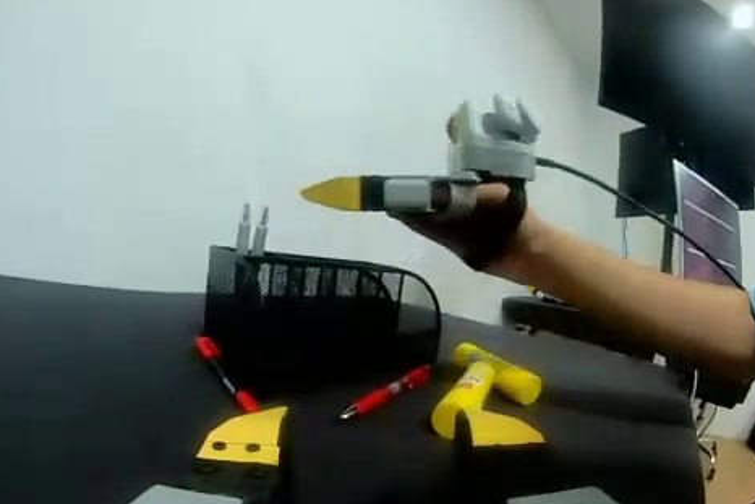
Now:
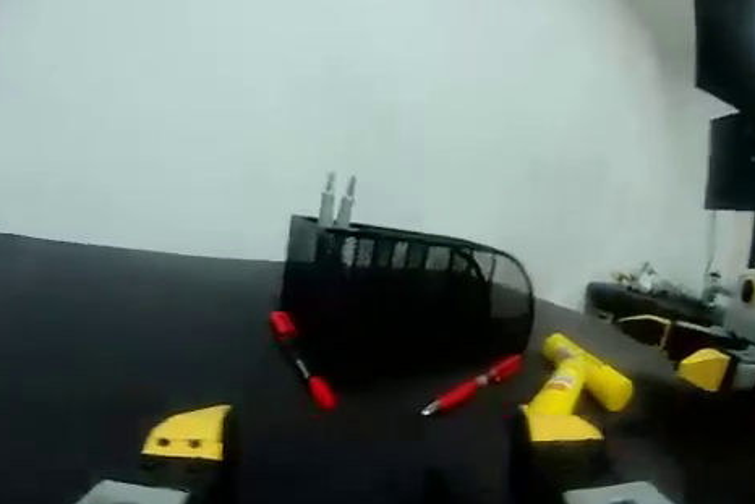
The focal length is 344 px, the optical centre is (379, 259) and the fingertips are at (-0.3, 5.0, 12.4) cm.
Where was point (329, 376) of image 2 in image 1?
[254, 390]
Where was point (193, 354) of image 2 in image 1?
[130, 377]
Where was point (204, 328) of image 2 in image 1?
[137, 354]
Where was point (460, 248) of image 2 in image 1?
[368, 271]
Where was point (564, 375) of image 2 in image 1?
[472, 375]
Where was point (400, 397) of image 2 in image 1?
[320, 405]
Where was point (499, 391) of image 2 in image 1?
[413, 396]
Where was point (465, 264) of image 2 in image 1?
[374, 285]
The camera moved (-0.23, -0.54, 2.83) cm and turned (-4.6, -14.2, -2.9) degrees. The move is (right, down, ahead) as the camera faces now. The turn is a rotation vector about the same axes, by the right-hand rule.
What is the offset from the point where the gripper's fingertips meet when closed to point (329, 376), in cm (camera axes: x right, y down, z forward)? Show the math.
In image 1: (254, 390)
Lens distortion: too large to triangulate
Estimated depth ≈ 22.7 cm
Right of the camera ≈ -3.5 cm
Down from the camera ≈ 8.1 cm
From the fingertips = (right, down, depth) - fingertips = (-3.5, 8.1, 22.7) - (-0.3, 5.0, 12.4) = (-3.2, 3.1, 10.3) cm
Between the fingers? no
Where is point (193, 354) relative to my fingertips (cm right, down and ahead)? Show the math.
In image 1: (130, 377)
Lens distortion: too large to triangulate
Estimated depth ≈ 21.0 cm
Right of the camera ≈ -13.1 cm
Down from the camera ≈ 6.6 cm
From the fingertips = (right, down, depth) - fingertips = (-13.1, 6.6, 21.0) - (-0.3, 5.0, 12.4) = (-12.8, 1.6, 8.6) cm
Between the fingers? no
